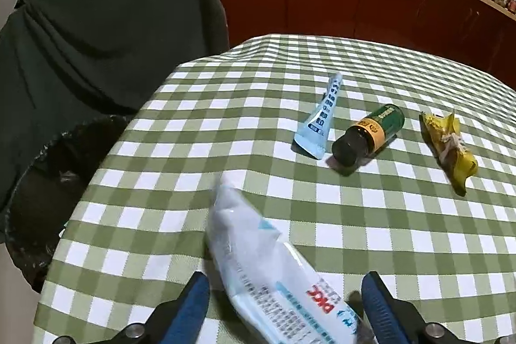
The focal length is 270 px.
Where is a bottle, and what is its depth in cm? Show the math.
Location: (368, 135)
Opposite edges: (359, 121), (378, 149)
Apparent span = sqrt((378 - 359)**2 + (149 - 121)**2) = 34 px
Physical span ~ 2.2 cm
Distance from the camera = focal length * physical span / apparent span = 270 * 2.2 / 34 = 17.5 cm
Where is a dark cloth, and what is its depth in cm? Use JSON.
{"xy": [86, 50], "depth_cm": 82.3}
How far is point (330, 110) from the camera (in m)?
0.185
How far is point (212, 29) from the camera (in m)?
0.961
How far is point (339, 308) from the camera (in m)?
0.105
